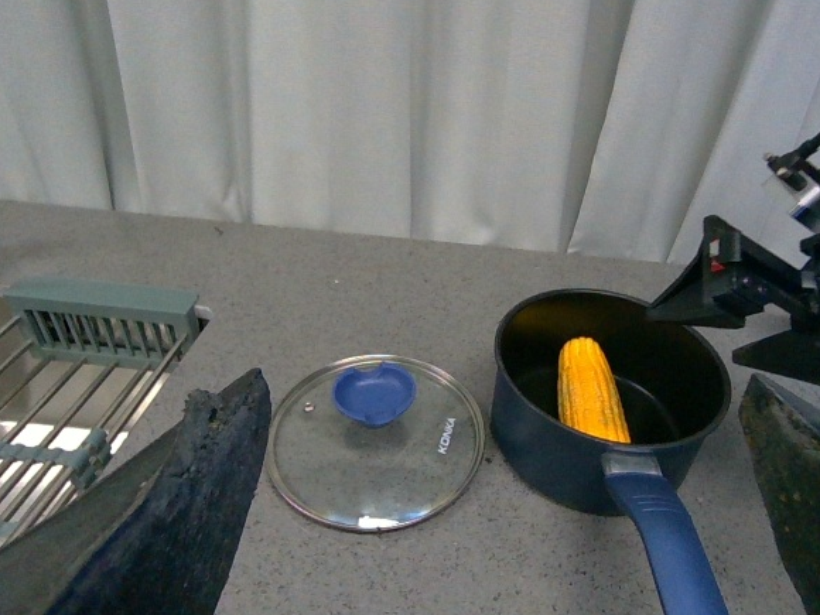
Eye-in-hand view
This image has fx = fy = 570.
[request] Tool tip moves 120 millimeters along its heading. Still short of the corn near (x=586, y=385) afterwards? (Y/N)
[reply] Y
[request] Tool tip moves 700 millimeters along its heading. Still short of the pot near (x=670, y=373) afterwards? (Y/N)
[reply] N
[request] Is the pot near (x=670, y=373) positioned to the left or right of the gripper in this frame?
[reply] Confirmed: right.
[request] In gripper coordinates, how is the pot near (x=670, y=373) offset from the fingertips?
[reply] Measured from the fingertips in the end effector's frame, the pot near (x=670, y=373) lies 176 millimeters right, 232 millimeters down and 294 millimeters forward.
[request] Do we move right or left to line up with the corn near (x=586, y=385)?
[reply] I'm going with right.
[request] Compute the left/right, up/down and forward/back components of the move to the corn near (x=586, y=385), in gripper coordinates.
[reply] Go 95 millimeters right, 215 millimeters down and 259 millimeters forward.
